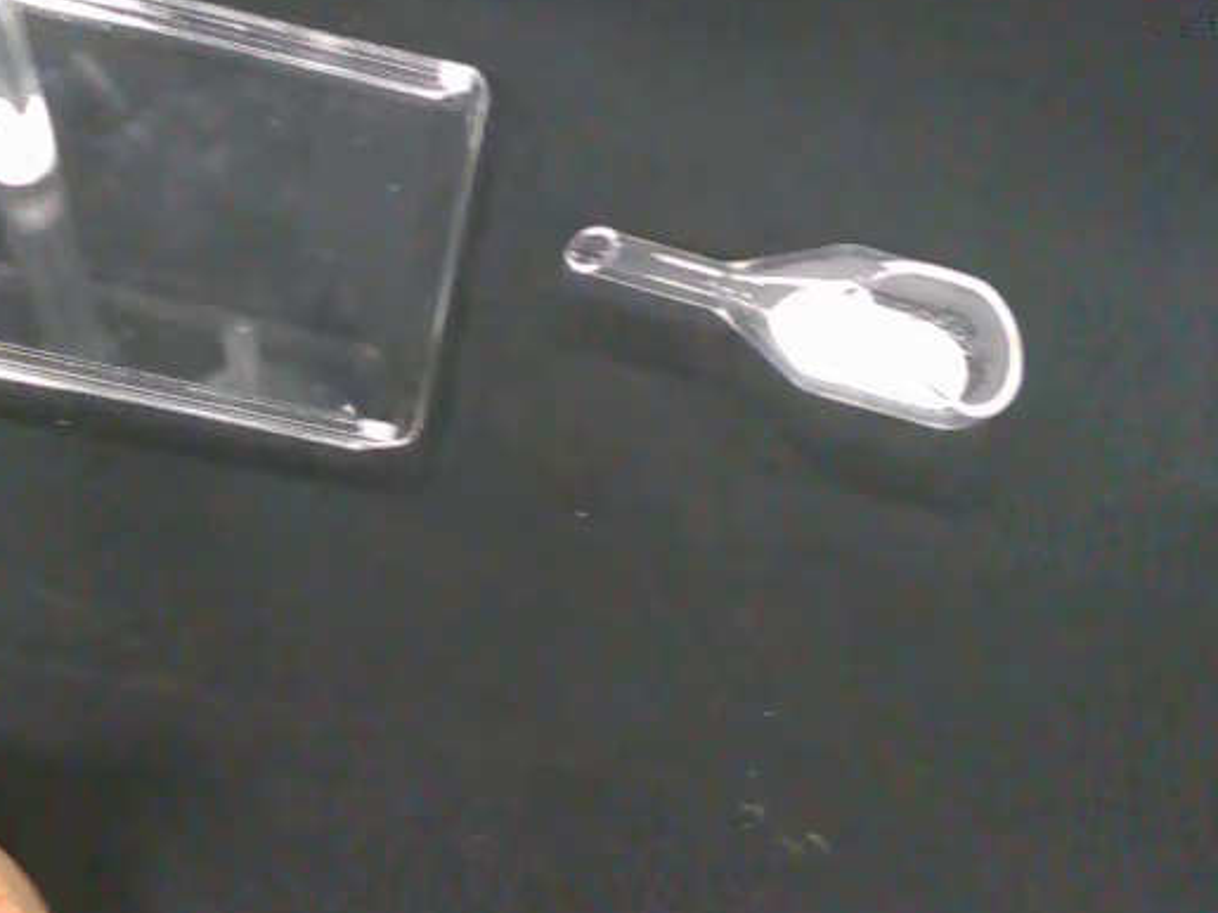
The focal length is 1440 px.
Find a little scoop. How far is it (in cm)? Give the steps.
Position in the image: (904, 339)
Edges: (567, 245), (1021, 371)
Size in the image = √((1021 - 567)² + (371 - 245)²) = 471 px
Physical size ≈ 10.7 cm
Distance = focal length · physical size / size in the image = 1440 · 10.7 / 471 = 32.7 cm
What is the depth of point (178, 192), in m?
0.329
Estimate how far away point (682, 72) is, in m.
0.360
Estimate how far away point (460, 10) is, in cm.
35.6
